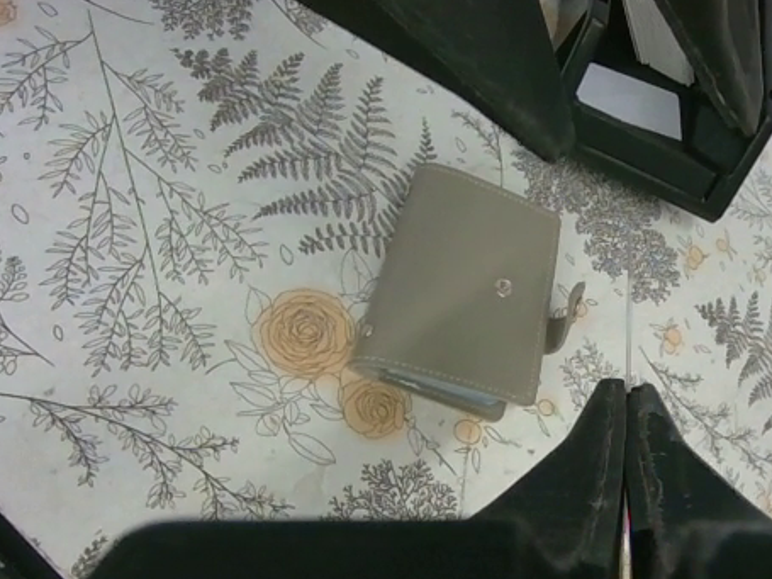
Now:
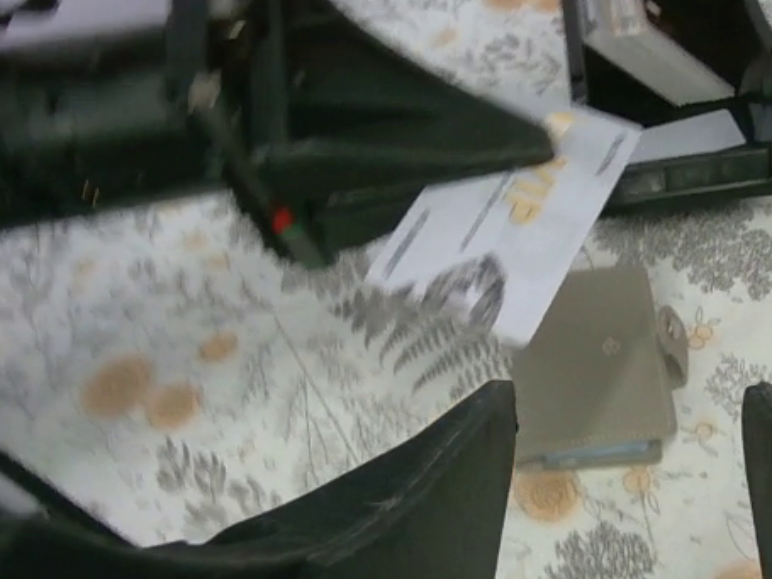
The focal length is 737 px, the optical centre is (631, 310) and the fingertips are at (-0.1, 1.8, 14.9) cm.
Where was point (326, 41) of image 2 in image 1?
out of view
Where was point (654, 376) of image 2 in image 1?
[531, 336]
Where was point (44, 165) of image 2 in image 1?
out of view
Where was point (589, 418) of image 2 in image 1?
[452, 350]
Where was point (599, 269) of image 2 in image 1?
[509, 189]
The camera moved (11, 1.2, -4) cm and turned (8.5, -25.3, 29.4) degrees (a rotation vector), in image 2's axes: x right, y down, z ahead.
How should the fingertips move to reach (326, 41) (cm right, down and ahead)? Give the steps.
Same point in image 1: out of view, so can't triangulate
Estimated depth ~ 23.9 cm
Right of the camera = (x - centre x) * depth / focal length = (326 - 631) * 23.9 / 737 = -9.9 cm
Down from the camera = (y - centre y) * depth / focal length = (41 - 310) * 23.9 / 737 = -8.7 cm
From the fingertips = (right, down, depth) - fingertips = (-9.9, -8.7, 23.9) - (-0.1, 1.8, 14.9) = (-9.8, -10.5, 9.0) cm
Would closing now pinch that exact spot? no
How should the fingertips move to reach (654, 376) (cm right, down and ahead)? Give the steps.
Same point in image 1: (531, 336)
Lens distortion: small
With the camera's turn undone = (531, 336) rotated by (-8.5, 25.3, -29.4) degrees = (909, 410)
Shift in x = 909 - 654 = 255 px
Pixels from centre = 909 - 631 = 278 px
Depth = (focal length * move right - pixels from centre * move ahead) / shift = (737 * 11 - 278 * (-4)) / 255 = (8107 - (-1112)) / 255 = 9219 / 255 = 36.2 cm
Right of the camera = (x - centre x) * depth / focal length = (654 - 631) * 36.2 / 737 = 1.1 cm
Down from the camera = (y - centre y) * depth / focal length = (376 - 310) * 36.2 / 737 = 3.2 cm
From the fingertips = (right, down, depth) - fingertips = (1.1, 3.2, 36.2) - (-0.1, 1.8, 14.9) = (1.2, 1.4, 21.3) cm
Would closing now pinch that exact spot? no
